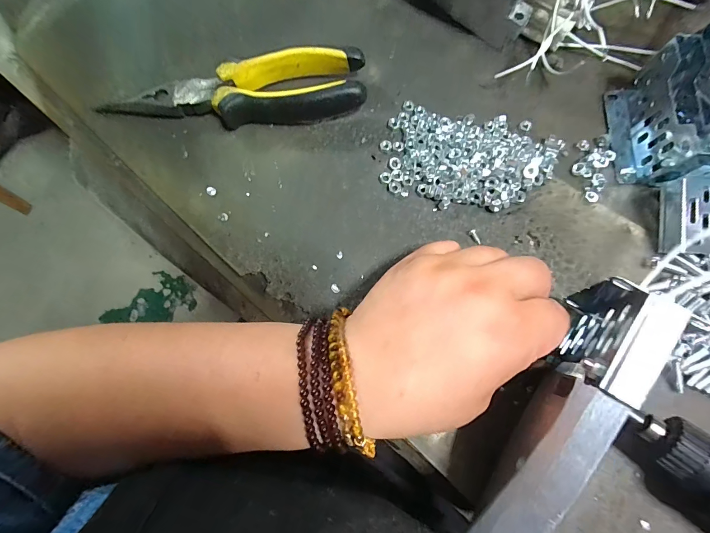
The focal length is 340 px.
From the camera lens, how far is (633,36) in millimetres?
252

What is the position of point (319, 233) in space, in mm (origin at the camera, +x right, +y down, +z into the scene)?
(-24, -22, 227)

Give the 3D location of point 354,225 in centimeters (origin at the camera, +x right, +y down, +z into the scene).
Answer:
(0.0, -2.7, 22.6)

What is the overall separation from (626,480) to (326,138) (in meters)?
0.276

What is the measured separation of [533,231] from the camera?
0.215 m

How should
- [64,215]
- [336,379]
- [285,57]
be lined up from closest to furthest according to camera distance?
[336,379] < [285,57] < [64,215]

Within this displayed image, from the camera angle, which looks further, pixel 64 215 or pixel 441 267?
pixel 64 215

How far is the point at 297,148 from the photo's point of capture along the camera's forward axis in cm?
24.2

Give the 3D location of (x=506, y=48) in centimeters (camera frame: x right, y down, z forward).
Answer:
(11.3, -16.3, 25.6)

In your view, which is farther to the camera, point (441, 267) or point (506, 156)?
point (506, 156)

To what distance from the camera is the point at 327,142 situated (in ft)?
0.796

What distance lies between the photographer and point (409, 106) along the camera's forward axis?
9.63 inches

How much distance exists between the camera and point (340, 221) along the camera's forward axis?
8.95 inches

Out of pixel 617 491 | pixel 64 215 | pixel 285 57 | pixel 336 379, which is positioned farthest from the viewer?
pixel 64 215

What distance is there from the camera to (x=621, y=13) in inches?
9.94

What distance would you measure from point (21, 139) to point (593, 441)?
156.6cm

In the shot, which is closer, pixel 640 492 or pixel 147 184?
pixel 640 492

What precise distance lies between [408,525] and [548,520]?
2.14 inches

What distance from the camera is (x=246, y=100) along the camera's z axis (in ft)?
0.756

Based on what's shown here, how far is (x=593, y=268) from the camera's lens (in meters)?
0.210

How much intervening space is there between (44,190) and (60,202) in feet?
0.175

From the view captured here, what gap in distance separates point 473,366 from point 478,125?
0.578 feet

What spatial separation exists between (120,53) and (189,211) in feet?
0.472
